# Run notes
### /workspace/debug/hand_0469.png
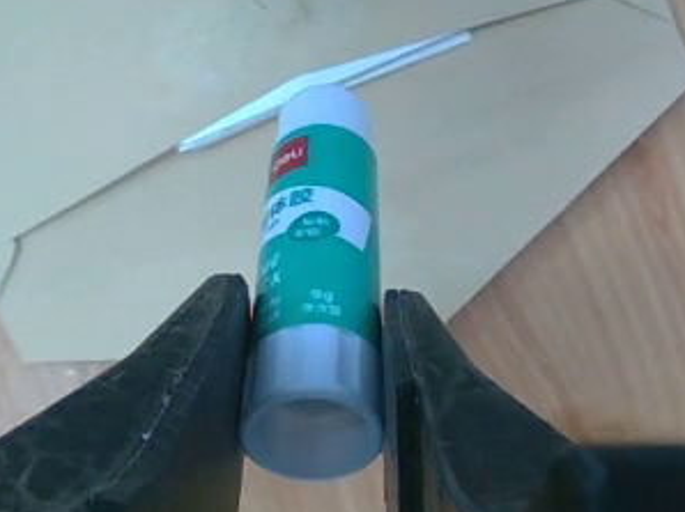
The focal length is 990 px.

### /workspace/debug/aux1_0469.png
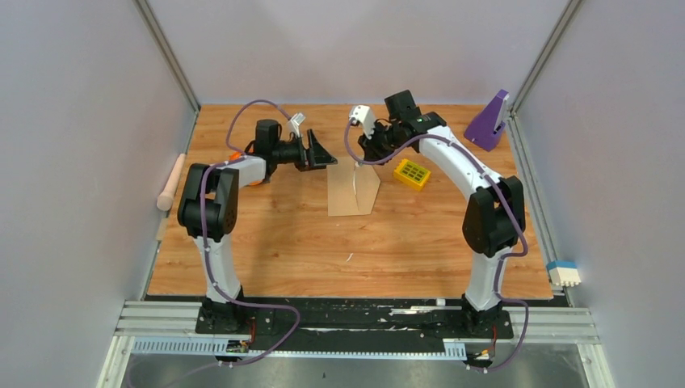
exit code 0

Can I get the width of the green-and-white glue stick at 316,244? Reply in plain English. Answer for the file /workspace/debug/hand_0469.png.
A gripper closing on the green-and-white glue stick at 316,244 needs an opening of about 1.7 cm.
